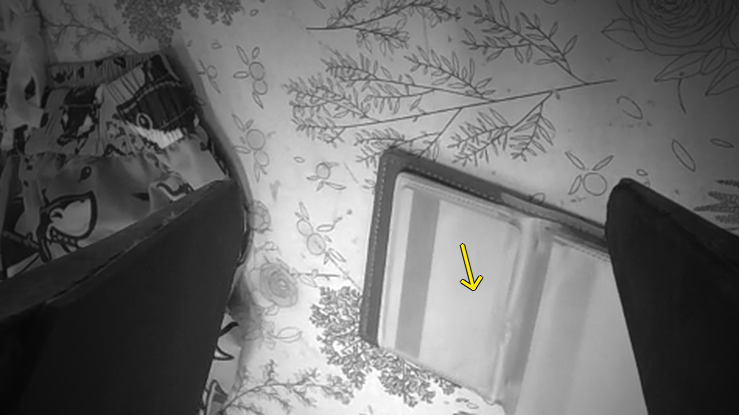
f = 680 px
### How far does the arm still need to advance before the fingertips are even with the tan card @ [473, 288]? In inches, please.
1.7 inches.

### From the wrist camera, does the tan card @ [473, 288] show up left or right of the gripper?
Right.

